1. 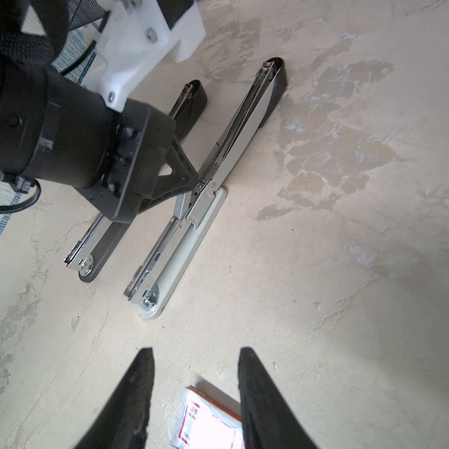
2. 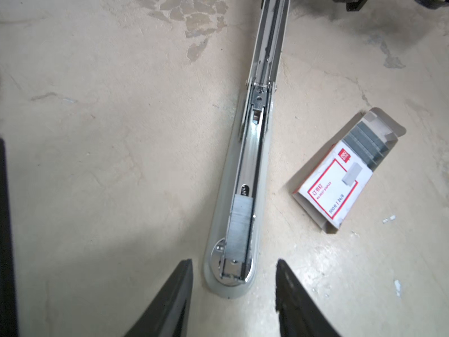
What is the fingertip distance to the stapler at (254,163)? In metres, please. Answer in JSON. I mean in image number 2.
{"result_m": 0.077}

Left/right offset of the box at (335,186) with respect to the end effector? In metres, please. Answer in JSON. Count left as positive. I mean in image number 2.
{"left_m": -0.087}

